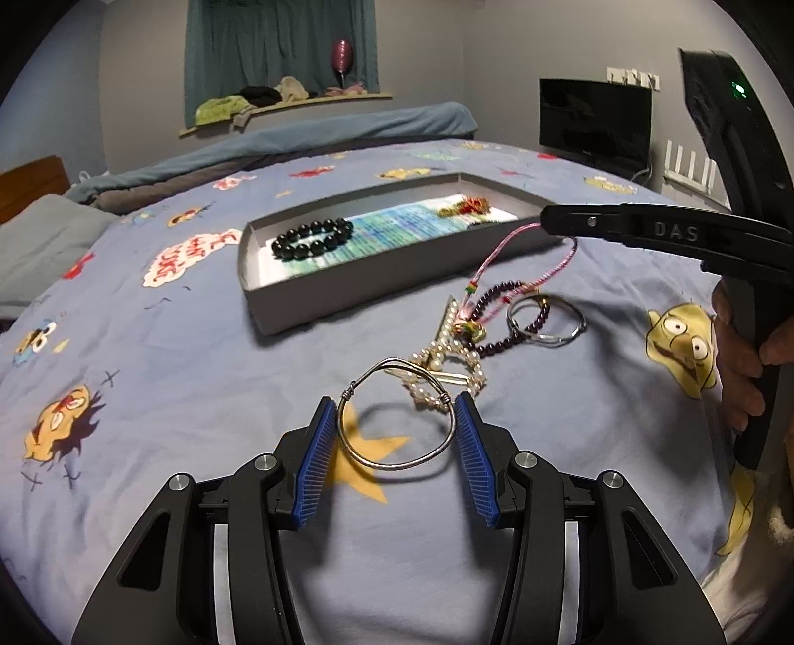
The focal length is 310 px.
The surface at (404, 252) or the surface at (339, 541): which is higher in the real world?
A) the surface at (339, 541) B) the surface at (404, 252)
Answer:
B
